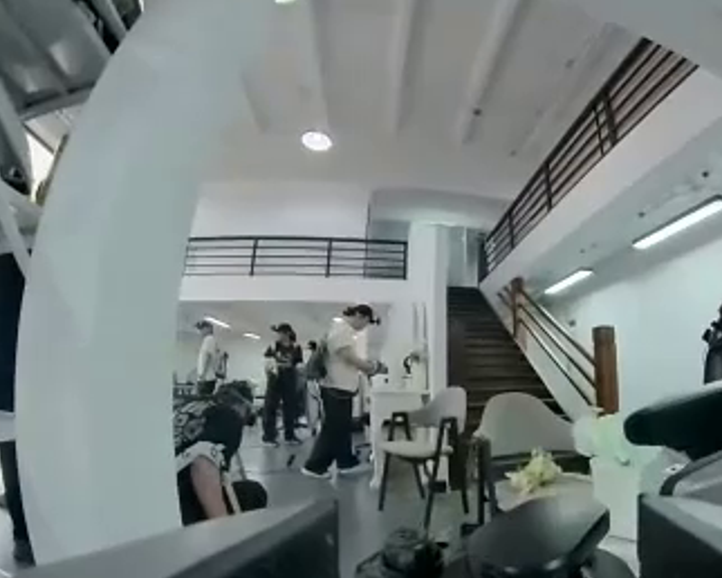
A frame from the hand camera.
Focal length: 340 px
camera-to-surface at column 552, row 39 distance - 3.99 m.
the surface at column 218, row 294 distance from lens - 6.55 m.
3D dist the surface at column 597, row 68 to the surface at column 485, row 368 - 5.06 m.
